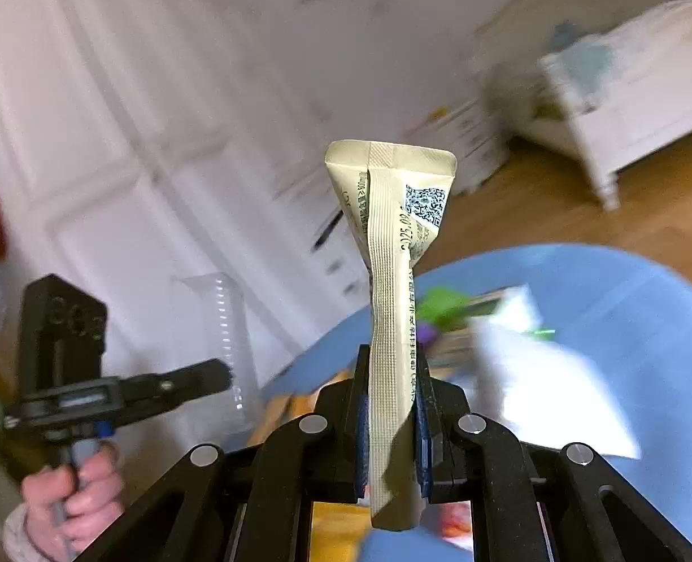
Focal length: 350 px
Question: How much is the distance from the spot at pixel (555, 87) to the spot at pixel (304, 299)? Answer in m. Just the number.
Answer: 1.227

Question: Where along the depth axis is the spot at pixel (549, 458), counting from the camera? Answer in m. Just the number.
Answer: 0.061

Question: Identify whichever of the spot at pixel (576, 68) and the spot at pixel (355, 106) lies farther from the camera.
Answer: spot at pixel (355, 106)

